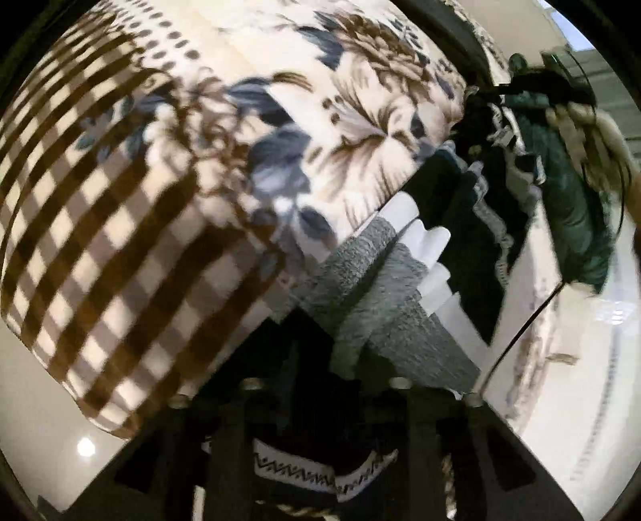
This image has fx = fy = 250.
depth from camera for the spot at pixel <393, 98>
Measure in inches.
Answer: 7.0in
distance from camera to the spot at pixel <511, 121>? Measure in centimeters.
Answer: 22.2cm
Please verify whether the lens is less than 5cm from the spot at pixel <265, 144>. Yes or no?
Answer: No
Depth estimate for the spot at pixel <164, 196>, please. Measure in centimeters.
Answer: 9.5cm
